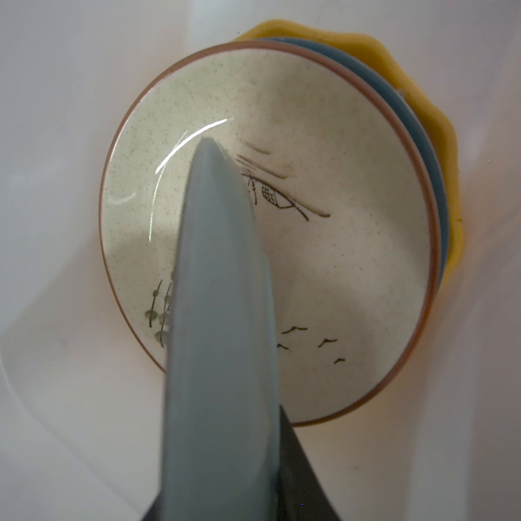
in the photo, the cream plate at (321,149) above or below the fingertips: Above
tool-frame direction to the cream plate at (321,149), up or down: Up
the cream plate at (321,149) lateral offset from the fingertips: Right 3.8 cm
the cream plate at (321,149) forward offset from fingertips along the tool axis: 7.3 cm
